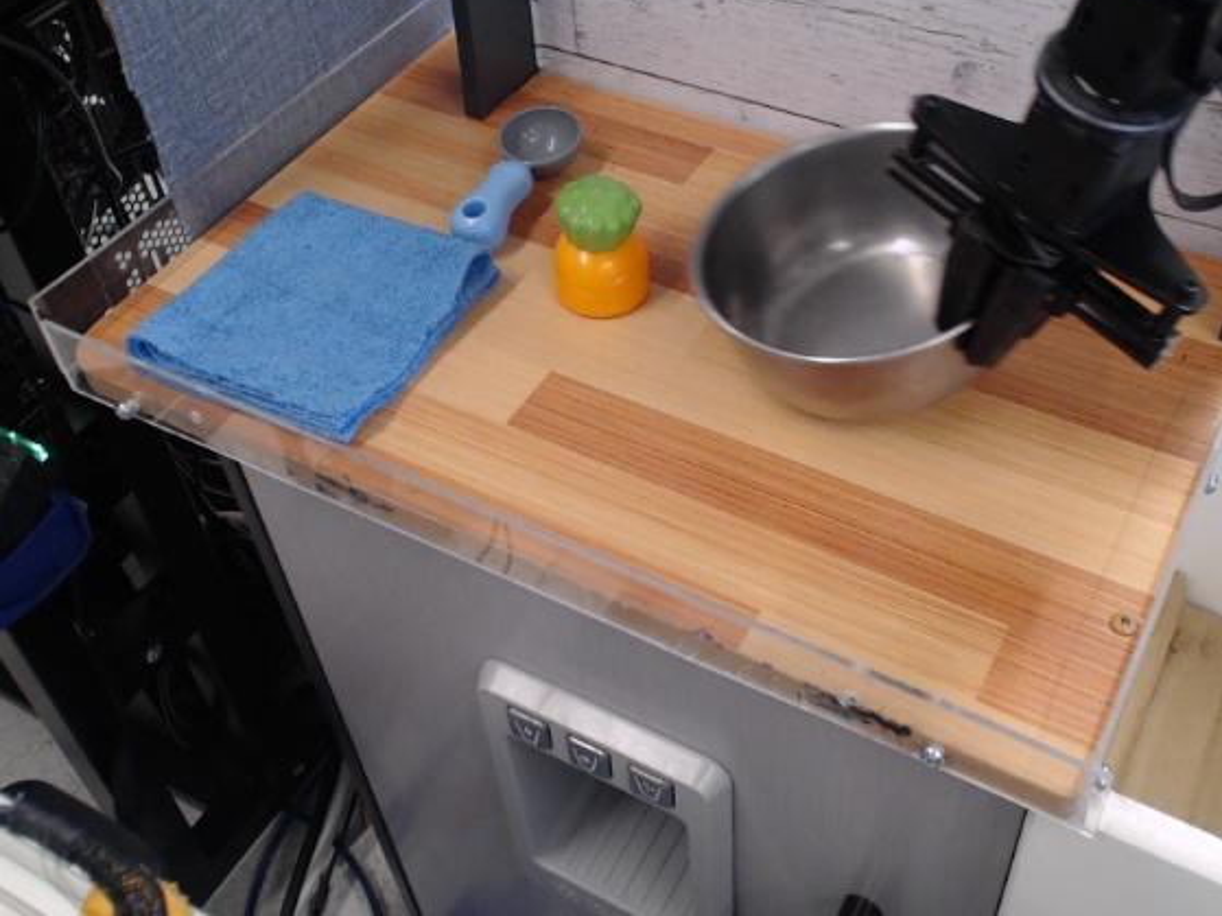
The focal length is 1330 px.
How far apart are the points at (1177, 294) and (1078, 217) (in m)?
0.034
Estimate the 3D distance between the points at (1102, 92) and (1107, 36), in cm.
1.5
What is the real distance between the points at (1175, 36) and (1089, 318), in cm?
9.9
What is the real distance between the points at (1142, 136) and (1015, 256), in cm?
7.0
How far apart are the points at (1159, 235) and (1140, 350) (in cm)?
3.4
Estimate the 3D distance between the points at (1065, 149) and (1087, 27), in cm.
3.6
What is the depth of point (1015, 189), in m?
0.381
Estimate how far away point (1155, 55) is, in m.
0.323
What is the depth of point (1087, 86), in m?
0.343
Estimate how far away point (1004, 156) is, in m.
0.390
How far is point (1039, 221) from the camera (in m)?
0.378
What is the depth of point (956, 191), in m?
0.408
